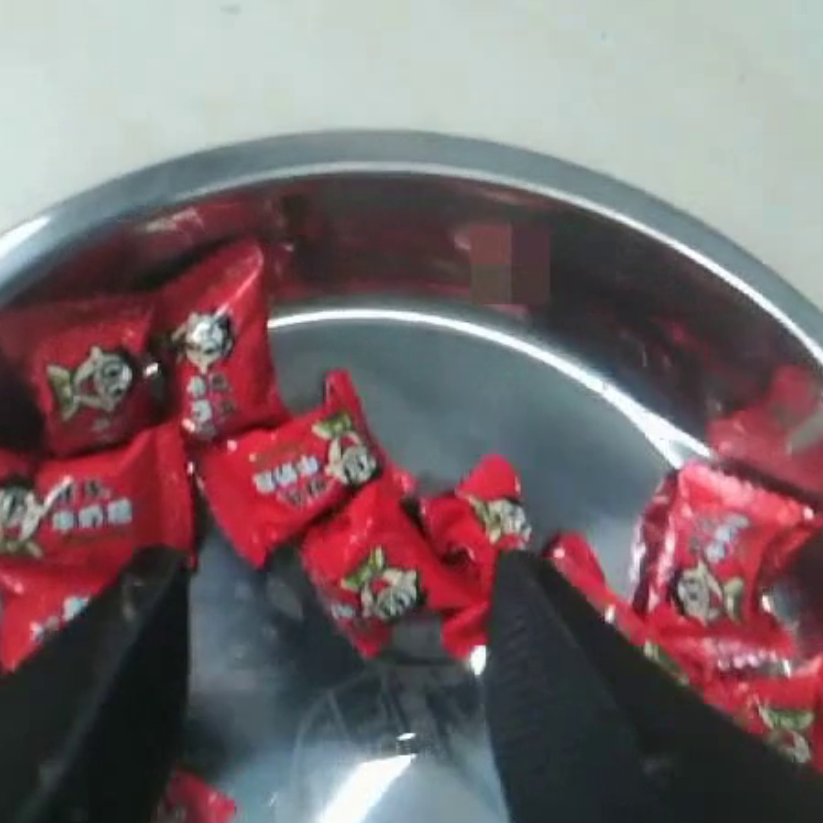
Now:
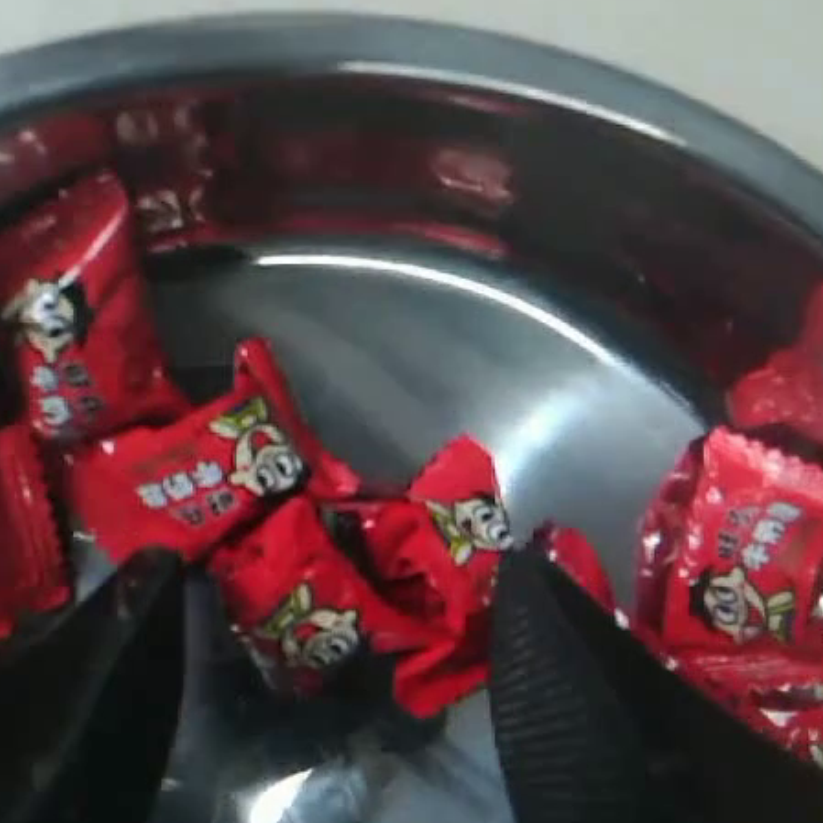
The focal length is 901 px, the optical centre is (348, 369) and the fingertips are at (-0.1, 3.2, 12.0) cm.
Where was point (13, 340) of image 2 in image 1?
[177, 357]
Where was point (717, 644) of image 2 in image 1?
[688, 628]
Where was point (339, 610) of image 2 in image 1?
[404, 569]
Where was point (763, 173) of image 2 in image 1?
[714, 257]
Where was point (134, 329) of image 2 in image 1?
[261, 353]
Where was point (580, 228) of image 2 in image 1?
[585, 296]
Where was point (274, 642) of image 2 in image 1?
[354, 593]
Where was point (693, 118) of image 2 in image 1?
[662, 214]
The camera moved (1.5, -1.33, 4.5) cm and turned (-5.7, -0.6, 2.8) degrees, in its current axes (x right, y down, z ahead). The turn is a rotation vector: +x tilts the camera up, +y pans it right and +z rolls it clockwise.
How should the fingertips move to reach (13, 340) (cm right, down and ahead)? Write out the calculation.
Match in image 1: (177, 357)
Lens distortion: small
Corrected for the turn = (177, 357) rotated by (5.7, 0.6, -2.8) degrees = (183, 275)
Parallax in x = 183 - 13 = 170 px
Pixels from centre = 183 - 348 = -165 px
Depth = (focal length * move right - pixels from centre * move ahead) / parallax = (901 * 1.5 - (-165) * 4.5) / 170 = (1351.5 - (-742.5)) / 170 = 2094 / 170 = 12.3 cm
Right of the camera = (x - centre x) * depth / focal length = (13 - 348) * 12.3 / 901 = -4.6 cm
Down from the camera = (y - centre y) * depth / focal length = (340 - 369) * 12.3 / 901 = -0.4 cm
Offset = (right, down, depth) - fingertips = (-4.6, -0.4, 12.3) - (-0.1, 3.2, 12.0) = (-4.5, -3.6, 0.3) cm
Between the fingers? no
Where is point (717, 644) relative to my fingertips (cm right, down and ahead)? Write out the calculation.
Match in image 1: (688, 628)
Lens distortion: small
Corrected for the turn = (688, 628) rotated by (5.7, 0.6, -2.8) degrees = (701, 518)
Parallax in y = 518 - 644 = -126 px
Pixels from centre = 518 - 369 = 149 px
Depth = (focal length * move down - pixels from centre * move ahead) / parallax = (901 * (-1.33) - 149 * 4.5) / (-126) = (-1198.33 - 670.5) / (-126) = -1868.83 / (-126) = 14.8 cm
Right of the camera = (x - centre x) * depth / focal length = (717 - 348) * 14.8 / 901 = 6.1 cm
Down from the camera = (y - centre y) * depth / focal length = (644 - 369) * 14.8 / 901 = 4.5 cm
Offset = (right, down, depth) - fingertips = (6.1, 4.5, 14.8) - (-0.1, 3.2, 12.0) = (6.2, 1.3, 2.8) cm
Between the fingers? no
